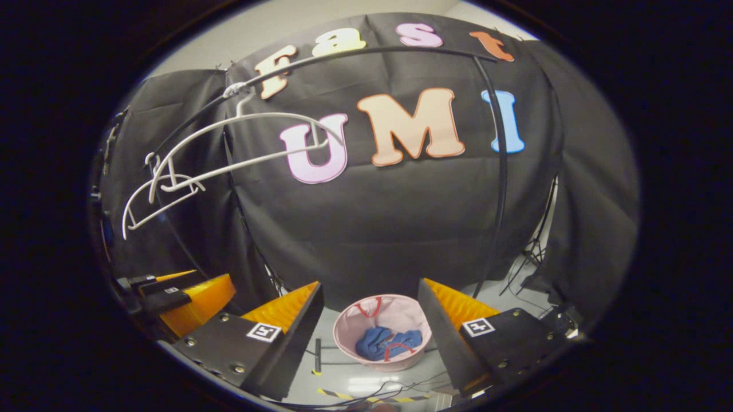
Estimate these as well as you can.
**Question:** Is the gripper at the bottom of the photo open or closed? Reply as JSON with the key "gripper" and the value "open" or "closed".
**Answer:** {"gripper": "open"}

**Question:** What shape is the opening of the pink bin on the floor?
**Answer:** The bin's opening is round.

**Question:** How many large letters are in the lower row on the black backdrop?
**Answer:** There are three letters in the lower row.

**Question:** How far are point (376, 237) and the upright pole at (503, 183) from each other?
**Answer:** 55.3 cm

